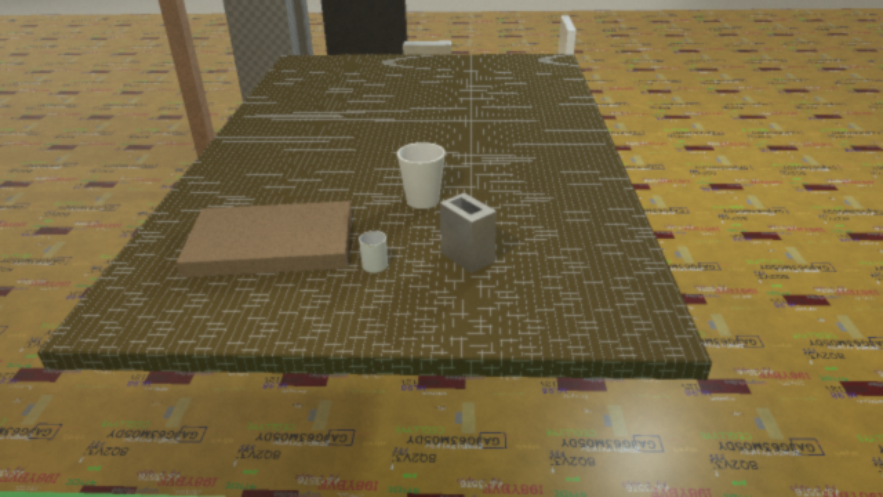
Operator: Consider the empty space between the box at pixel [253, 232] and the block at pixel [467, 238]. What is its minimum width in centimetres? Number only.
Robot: 12.8
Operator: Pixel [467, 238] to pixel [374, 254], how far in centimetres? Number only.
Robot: 12.2
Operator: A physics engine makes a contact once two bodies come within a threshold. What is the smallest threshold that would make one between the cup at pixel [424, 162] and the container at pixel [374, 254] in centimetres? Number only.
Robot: 13.6
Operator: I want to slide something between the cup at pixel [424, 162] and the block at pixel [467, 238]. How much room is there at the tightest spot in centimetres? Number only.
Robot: 9.9
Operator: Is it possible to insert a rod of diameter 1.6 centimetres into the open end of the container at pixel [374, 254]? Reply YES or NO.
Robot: YES
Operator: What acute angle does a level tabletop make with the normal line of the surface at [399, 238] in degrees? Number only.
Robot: 90
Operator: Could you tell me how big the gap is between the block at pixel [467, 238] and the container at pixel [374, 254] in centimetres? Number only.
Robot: 7.6
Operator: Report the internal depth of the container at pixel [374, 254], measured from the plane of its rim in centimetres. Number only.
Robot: 3.7
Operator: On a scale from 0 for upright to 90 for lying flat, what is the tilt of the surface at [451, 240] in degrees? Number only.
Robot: 0
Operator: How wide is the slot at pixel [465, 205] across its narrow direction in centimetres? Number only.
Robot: 2.1
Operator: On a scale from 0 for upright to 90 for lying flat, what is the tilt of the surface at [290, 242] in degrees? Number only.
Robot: 90
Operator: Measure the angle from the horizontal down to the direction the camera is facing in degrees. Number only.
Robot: 34
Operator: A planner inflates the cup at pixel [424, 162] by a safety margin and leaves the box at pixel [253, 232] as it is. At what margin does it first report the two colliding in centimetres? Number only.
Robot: 8.6
